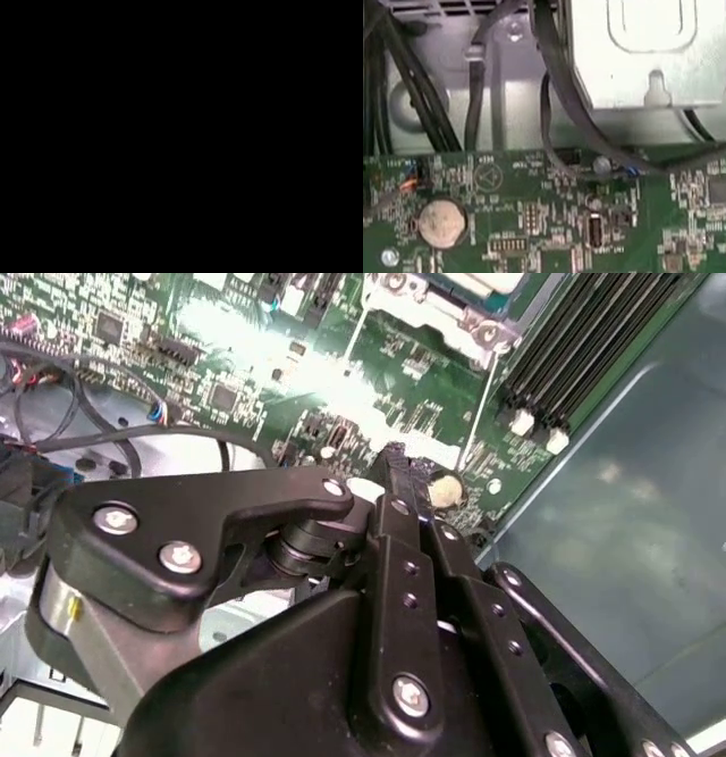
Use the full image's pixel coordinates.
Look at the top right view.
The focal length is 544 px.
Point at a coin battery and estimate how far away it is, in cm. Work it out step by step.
Location: (441, 221)
Edges: (442, 199), (442, 249)
Size in pixels = 249 − 199 = 50 px
Physical size ≈ 2.1 cm
Depth = focal length × physical size / size in pixels = 544 × 2.1 / 50 = 22.8 cm
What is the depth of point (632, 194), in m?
0.239
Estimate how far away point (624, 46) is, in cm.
16.1
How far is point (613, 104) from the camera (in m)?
0.160
